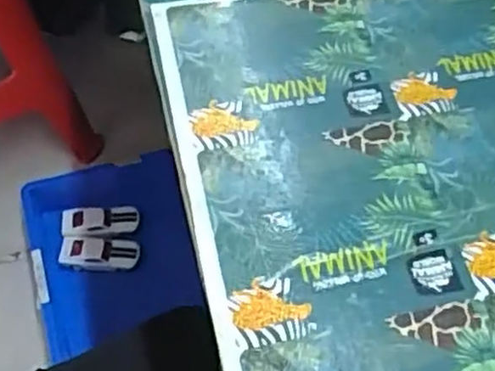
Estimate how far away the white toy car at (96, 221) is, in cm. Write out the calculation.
Opposite edges: (61, 222), (140, 219)
True span ≈ 14.3 cm
Span in pixels = sqrt((140 - 61)^2 + (222 - 219)^2) = 79 px
Focal length ≈ 680 px
Depth = focal length * true span / span in pixels = 680 * 14.3 / 79 = 123.1 cm
